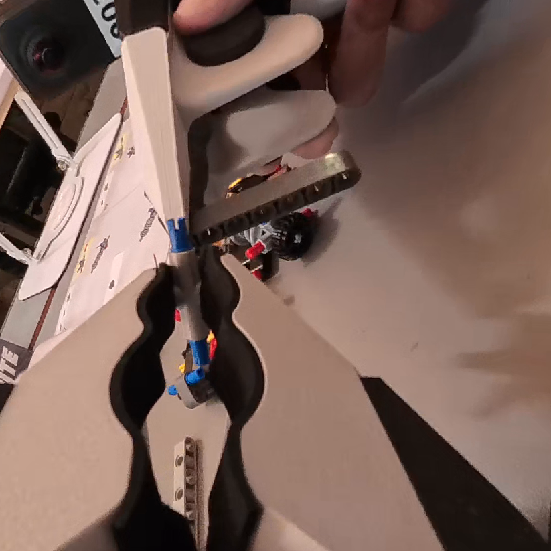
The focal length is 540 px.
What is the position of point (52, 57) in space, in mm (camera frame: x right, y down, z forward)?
(-105, -100, 251)

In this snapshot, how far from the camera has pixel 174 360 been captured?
29.3 centimetres

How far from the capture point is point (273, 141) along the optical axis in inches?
7.39

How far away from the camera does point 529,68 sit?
20.6 cm

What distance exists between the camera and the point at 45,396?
0.282 ft

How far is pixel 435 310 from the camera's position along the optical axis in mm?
185

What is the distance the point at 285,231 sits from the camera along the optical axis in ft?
0.782

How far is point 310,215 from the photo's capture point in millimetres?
256

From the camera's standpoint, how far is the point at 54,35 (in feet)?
0.808

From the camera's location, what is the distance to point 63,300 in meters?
0.482
